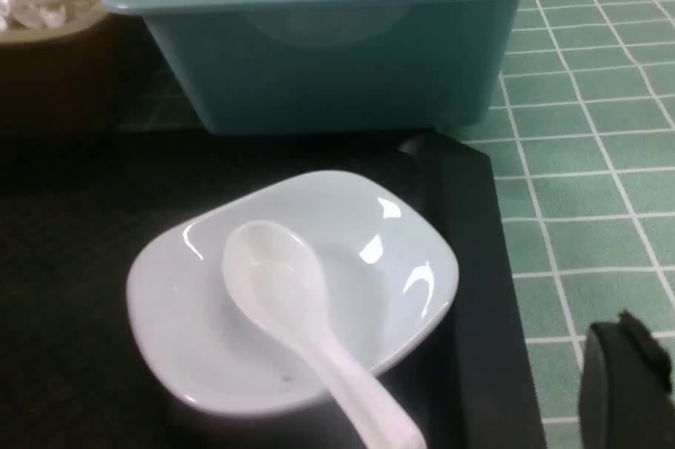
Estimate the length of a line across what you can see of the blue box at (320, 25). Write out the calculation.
Actual span ≈ 18.7 cm
Edge pixels: (147, 25), (513, 25)
Span in pixels = 513 - 147 = 366 px
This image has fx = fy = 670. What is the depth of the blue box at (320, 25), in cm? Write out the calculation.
Distance from the camera = focal length · actual span / span in pixels = 670 · 18.7 / 366 = 34.2 cm
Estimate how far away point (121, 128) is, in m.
0.44
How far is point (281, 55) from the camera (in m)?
0.36
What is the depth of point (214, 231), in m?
0.31
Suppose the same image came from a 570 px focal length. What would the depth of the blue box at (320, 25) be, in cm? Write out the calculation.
Distance from the camera = focal length · actual span / span in pixels = 570 · 18.7 / 366 = 29.1 cm
